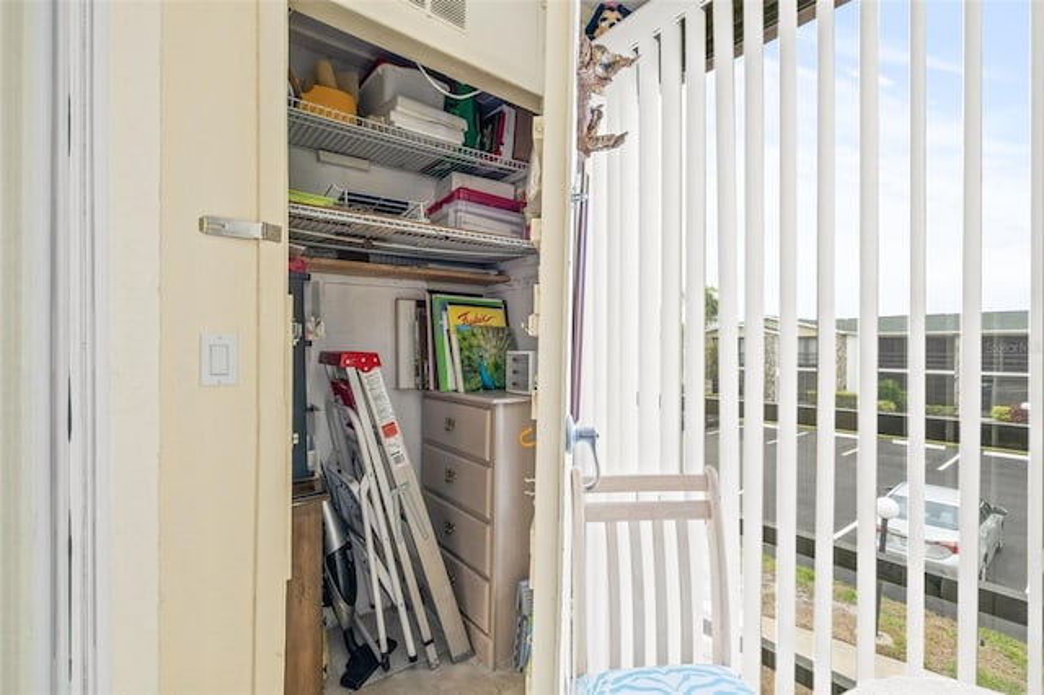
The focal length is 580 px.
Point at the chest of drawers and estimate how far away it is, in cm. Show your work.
Pixel: (480, 506)
Edges: (470, 395), (493, 666)
Size in the image = √((493 − 470)² + (666 − 395)²) = 272 px
Real size ≈ 101.6 cm
Distance from the camera = focal length × real size ÷ size in the image = 580 × 101.6 ÷ 272 = 216.6 cm
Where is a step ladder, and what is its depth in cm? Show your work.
Pixel: (398, 488)
Edges: (349, 354), (460, 658)
Size in the image = √((460 − 349)² + (658 − 354)²) = 324 px
Real size ≈ 118.1 cm
Distance from the camera = focal length × real size ÷ size in the image = 580 × 118.1 ÷ 324 = 211.4 cm
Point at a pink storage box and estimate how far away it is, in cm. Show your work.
Pixel: (480, 219)
Edges: (429, 212), (524, 225)
Size in the image = √((524 − 429)² + (225 − 212)²) = 96 px
Real size ≈ 36.4 cm
Distance from the camera = focal length × real size ÷ size in the image = 580 × 36.4 ÷ 96 = 219.9 cm
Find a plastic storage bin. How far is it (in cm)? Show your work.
Pixel: (421, 119)
Edges: (377, 108), (464, 132)
Size in the image = √((464 − 377)² + (132 − 108)²) = 90 px
Real size ≈ 31.1 cm
Distance from the camera = focal length × real size ÷ size in the image = 580 × 31.1 ÷ 90 = 200.4 cm
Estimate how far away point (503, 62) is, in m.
1.729
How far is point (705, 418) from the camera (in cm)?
190.9
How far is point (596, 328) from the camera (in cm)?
221.6
